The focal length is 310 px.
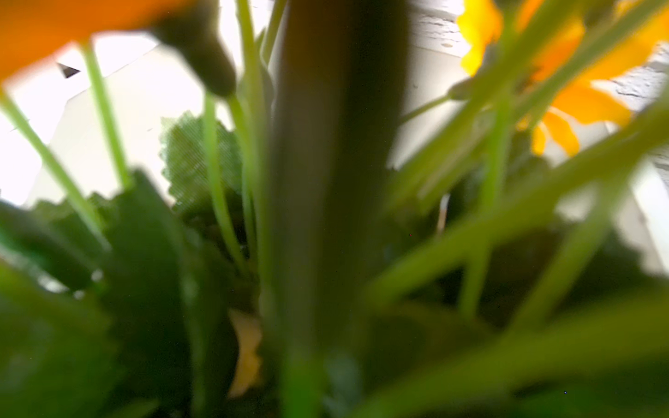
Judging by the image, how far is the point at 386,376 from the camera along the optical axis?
0.068 metres

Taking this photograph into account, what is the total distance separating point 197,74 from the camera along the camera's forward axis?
0.234 ft

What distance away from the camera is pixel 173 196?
0.333ft

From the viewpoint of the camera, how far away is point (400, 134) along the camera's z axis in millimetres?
69

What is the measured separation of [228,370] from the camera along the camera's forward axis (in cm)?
7.1

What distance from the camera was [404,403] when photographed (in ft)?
0.215

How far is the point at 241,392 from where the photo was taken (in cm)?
7.3

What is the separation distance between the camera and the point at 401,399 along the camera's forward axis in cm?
6.5

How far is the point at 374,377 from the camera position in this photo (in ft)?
0.220
